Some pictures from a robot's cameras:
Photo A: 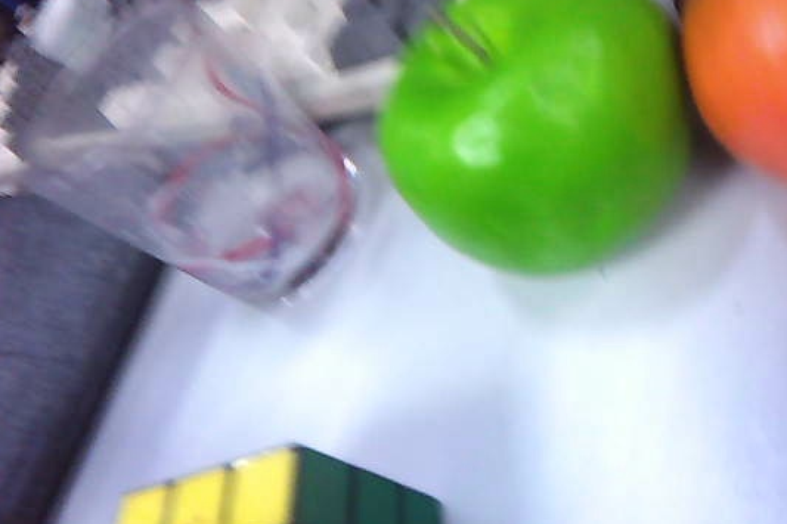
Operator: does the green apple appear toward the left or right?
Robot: right
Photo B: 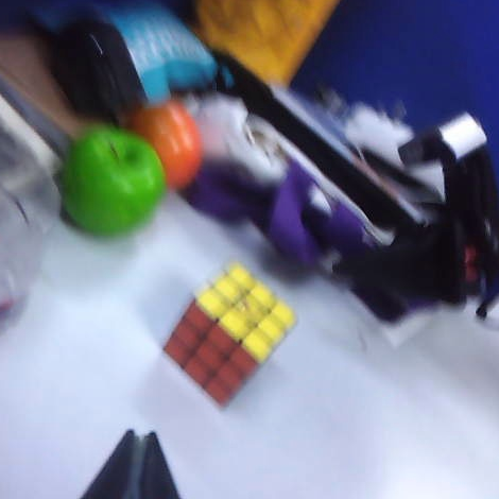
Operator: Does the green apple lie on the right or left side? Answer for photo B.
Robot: left
